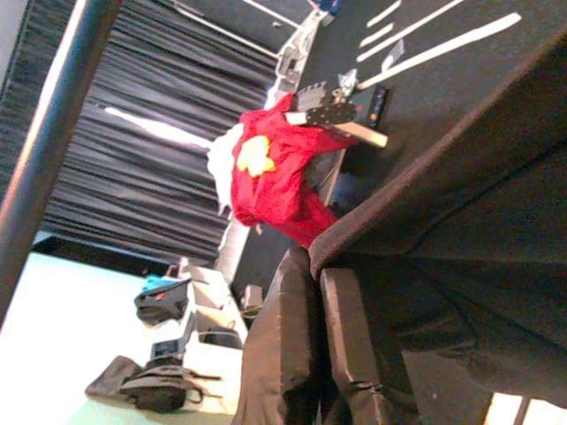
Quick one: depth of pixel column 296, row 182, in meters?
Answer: ~1.274 m
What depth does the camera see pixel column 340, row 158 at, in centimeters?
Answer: ~145.2 cm
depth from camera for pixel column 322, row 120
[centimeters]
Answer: ~118.1 cm
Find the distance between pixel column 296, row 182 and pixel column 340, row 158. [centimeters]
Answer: ~27.9 cm
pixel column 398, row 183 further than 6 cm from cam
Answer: yep
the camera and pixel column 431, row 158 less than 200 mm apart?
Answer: yep
